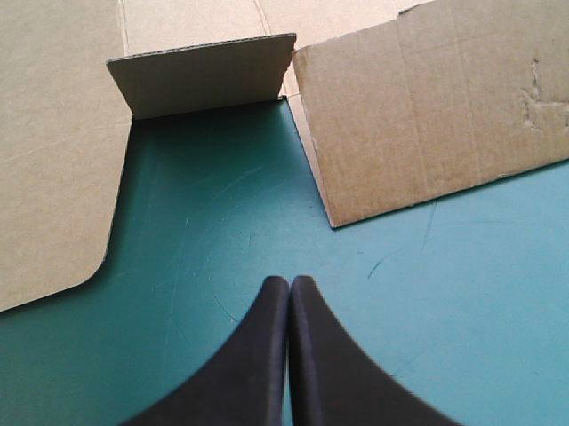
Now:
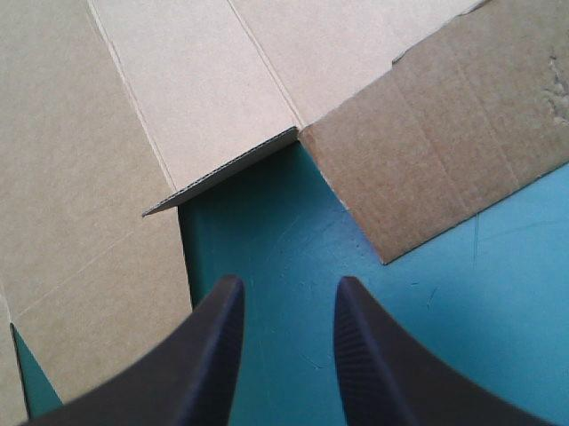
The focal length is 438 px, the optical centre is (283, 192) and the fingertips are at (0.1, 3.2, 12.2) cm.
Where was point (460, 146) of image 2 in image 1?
[438, 119]
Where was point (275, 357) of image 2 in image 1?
[187, 301]
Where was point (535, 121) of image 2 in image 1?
[508, 117]
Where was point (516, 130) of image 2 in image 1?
[491, 120]
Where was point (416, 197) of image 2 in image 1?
[385, 159]
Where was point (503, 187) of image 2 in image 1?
[466, 177]
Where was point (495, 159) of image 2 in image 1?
[466, 144]
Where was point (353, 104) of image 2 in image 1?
[353, 39]
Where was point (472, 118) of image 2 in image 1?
[455, 94]
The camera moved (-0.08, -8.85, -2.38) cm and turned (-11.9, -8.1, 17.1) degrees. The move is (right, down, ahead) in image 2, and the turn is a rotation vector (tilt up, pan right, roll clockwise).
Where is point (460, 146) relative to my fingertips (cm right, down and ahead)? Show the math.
In image 1: (438, 119)
Lens distortion: small
Without the rotation = (438, 119) rotated by (11.9, 8.1, -17.1) degrees = (478, -46)
Parallax in y = -46 - 146 = -192 px
Pixels from centre = -46 - 192 = -238 px
Depth = (focal length * move down - pixels from centre * move ahead) / parallax = (438 * (-8.85) - (-238) * (-2.38)) / (-192) = (-3876.3 - 566.44) / (-192) = -4442.74 / (-192) = 23.1 cm
Right of the camera = (x - centre x) * depth / focal length = (460 - 283) * 23.1 / 438 = 9.3 cm
Down from the camera = (y - centre y) * depth / focal length = (146 - 192) * 23.1 / 438 = -2.4 cm
Offset = (right, down, depth) - fingertips = (9.3, -2.4, 23.1) - (0.1, 3.2, 12.2) = (9.2, -5.6, 10.9) cm
Between the fingers? no
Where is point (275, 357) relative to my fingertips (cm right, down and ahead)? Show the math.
In image 1: (187, 301)
Lens distortion: small
Without the rotation = (187, 301) rotated by (11.9, 8.1, -17.1) degrees = (273, 221)
Parallax in y = 221 - 357 = -136 px
Pixels from centre = 221 - 192 = 29 px
Depth = (focal length * move down - pixels from centre * move ahead) / parallax = (438 * (-8.85) - 29 * (-2.38)) / (-136) = (-3876.3 - (-69.02)) / (-136) = -3807.28 / (-136) = 28.0 cm
Right of the camera = (x - centre x) * depth / focal length = (275 - 283) * 28.0 / 438 = -0.5 cm
Down from the camera = (y - centre y) * depth / focal length = (357 - 192) * 28.0 / 438 = 10.5 cm
Offset = (right, down, depth) - fingertips = (-0.5, 10.5, 28.0) - (0.1, 3.2, 12.2) = (-0.6, 7.3, 15.8) cm
Between the fingers? no
